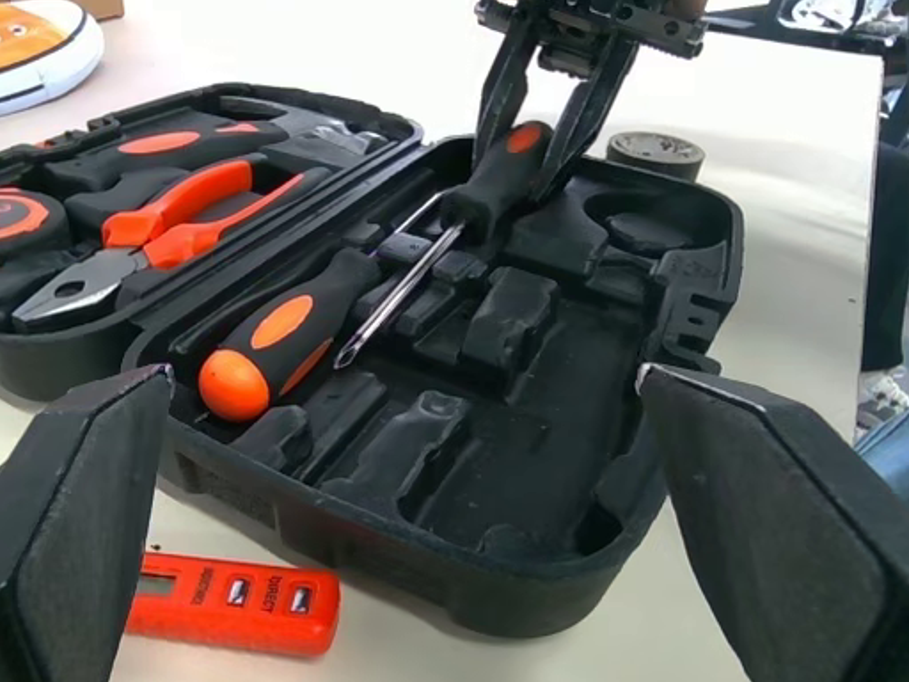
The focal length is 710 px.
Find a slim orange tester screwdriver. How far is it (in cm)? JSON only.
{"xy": [206, 601], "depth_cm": 14.6}
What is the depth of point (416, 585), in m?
0.144
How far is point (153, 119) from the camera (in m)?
0.348
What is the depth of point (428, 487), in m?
0.170
